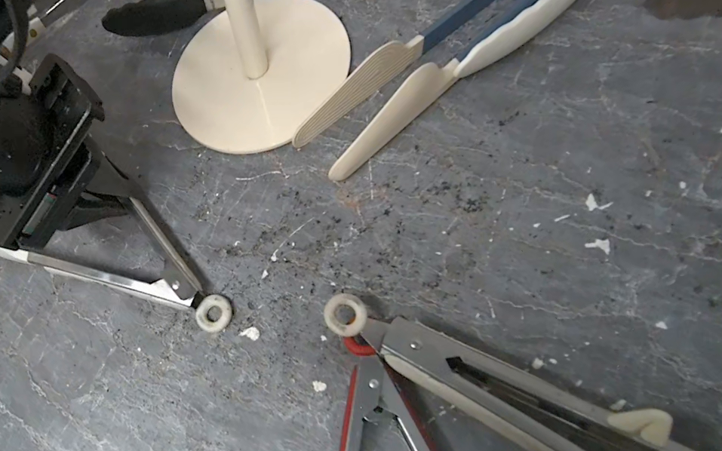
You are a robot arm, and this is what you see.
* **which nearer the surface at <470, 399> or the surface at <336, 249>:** The surface at <470, 399>
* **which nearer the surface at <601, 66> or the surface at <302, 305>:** The surface at <302, 305>
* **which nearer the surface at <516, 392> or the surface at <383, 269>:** The surface at <516, 392>
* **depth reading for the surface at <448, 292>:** 0.33 meters
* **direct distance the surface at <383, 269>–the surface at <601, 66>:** 0.18 meters
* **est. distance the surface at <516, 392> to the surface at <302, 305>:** 0.12 meters
